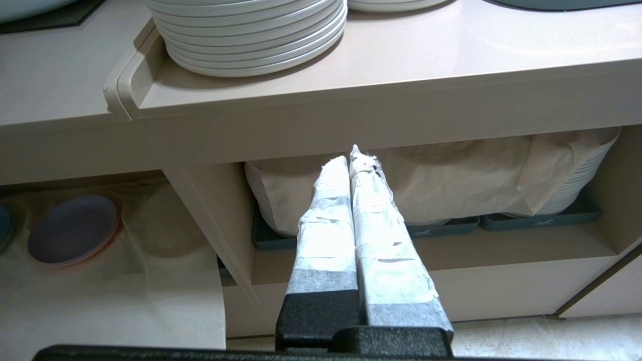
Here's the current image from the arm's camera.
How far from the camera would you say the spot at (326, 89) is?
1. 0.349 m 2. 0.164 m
1.
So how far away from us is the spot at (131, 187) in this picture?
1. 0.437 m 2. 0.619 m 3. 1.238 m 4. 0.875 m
4.
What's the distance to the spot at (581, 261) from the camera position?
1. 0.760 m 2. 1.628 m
1.
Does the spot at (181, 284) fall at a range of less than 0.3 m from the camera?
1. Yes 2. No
2.
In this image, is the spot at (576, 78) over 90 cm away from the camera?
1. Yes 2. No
2.
